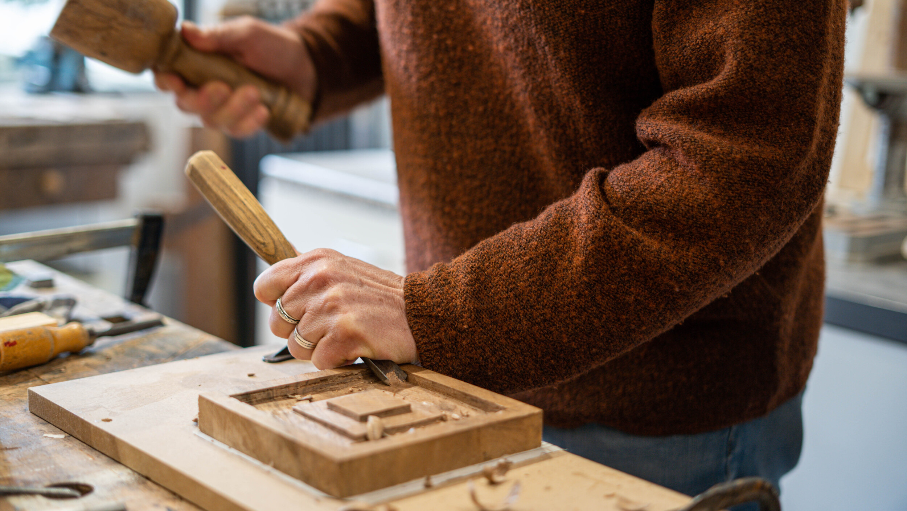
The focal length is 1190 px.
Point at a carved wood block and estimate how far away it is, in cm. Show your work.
Pixel: (343, 436)
Edges: (198, 425), (539, 428)
Apparent span = √((539 − 198)² + (428 − 425)²) = 341 px
Physical span ≈ 24.0 cm
Depth = focal length × physical span / apparent span = 1190 × 24.0 / 341 = 83.8 cm
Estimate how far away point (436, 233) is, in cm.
117.0
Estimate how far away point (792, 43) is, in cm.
87.8
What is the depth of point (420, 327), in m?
0.918
